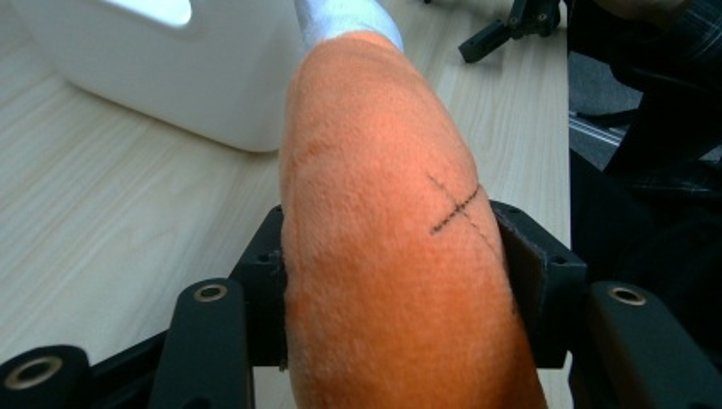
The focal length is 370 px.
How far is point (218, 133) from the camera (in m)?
0.226
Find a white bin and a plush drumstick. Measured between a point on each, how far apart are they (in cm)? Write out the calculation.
White bin: pixel (194, 65), depth: about 18.3 cm
Plush drumstick: pixel (407, 336), depth: about 6.3 cm
Difference in the image plane: about 12.9 cm
Depth difference = 18.3 - 6.3 = 12.0 cm
Straight-line distance = sqrt(difference in the image plane^2 + depth difference^2) = sqrt(12.9^2 + 12.0^2) = 17.6 cm
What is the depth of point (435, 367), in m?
0.062
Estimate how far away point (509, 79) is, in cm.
34.0
